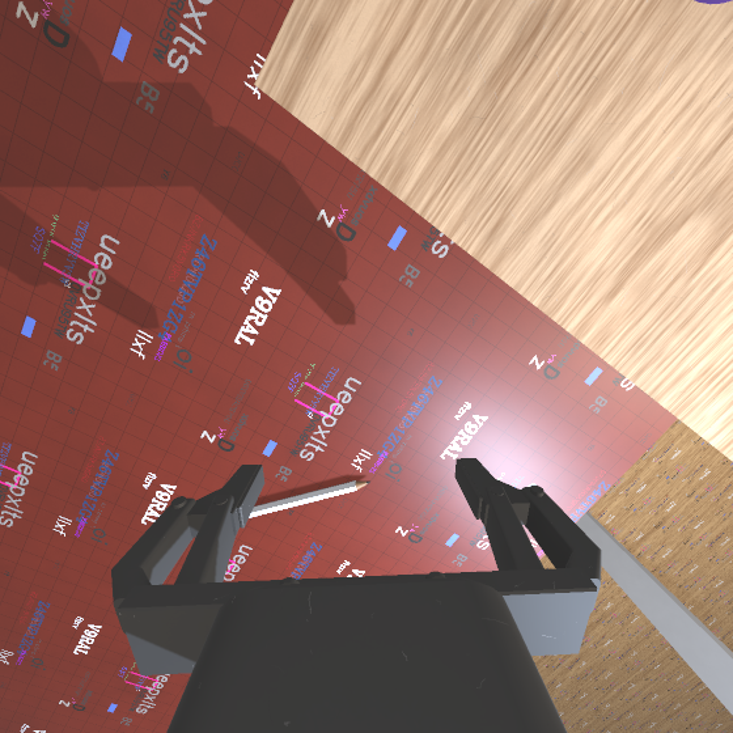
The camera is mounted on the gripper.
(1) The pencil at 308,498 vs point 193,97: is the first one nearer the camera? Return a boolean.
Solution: False
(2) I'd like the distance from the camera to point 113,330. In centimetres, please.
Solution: 17.3 cm
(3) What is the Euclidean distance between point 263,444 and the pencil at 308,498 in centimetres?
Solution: 5.0 cm
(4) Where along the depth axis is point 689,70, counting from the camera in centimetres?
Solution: 14.7 cm
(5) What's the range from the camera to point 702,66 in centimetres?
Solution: 14.7 cm
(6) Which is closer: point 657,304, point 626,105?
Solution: Point 626,105
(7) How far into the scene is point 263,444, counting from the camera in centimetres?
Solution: 19.7 cm
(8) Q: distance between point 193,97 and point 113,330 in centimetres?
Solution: 13.5 cm
